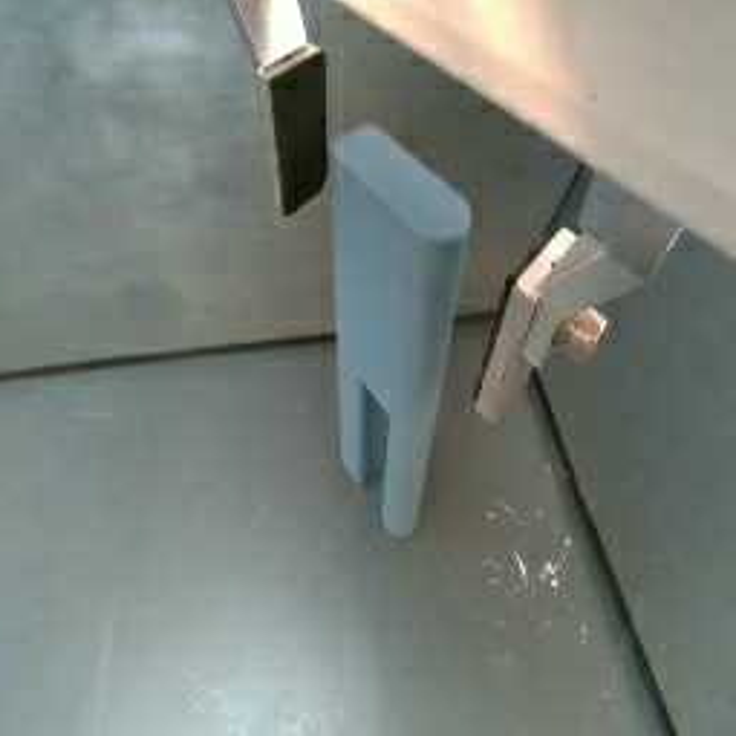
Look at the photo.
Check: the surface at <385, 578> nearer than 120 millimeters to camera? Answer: No
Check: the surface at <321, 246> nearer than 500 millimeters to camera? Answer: Yes
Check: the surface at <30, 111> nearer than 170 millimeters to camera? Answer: No
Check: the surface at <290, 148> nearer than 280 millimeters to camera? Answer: Yes
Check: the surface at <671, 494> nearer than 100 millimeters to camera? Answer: No
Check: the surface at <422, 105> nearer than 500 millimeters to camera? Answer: Yes
